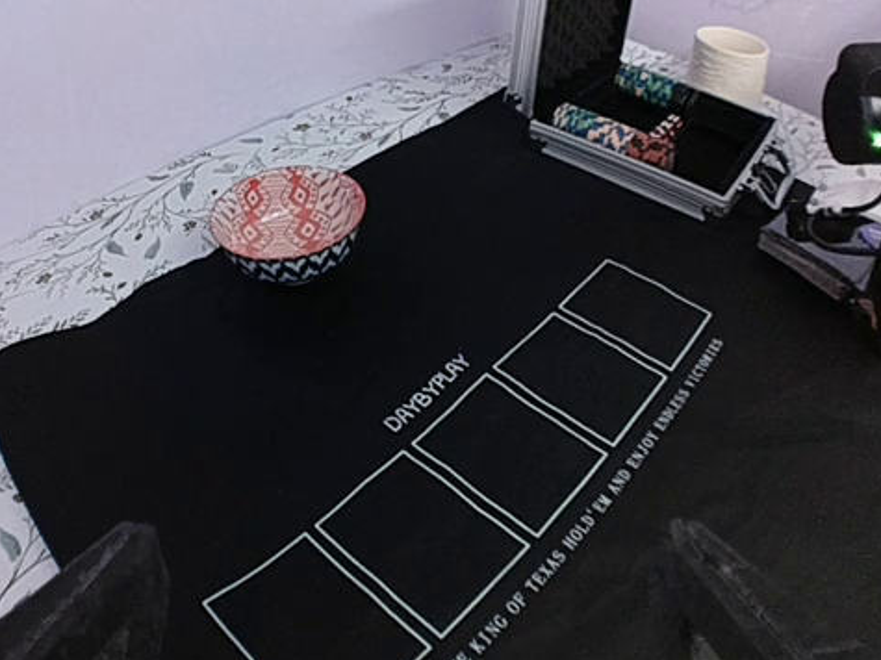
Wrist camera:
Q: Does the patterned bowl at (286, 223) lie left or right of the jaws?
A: left
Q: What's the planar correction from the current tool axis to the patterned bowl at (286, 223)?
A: left 0.100 m and down 0.117 m
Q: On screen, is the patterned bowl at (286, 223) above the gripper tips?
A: yes
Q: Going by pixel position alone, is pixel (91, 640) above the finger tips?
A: no
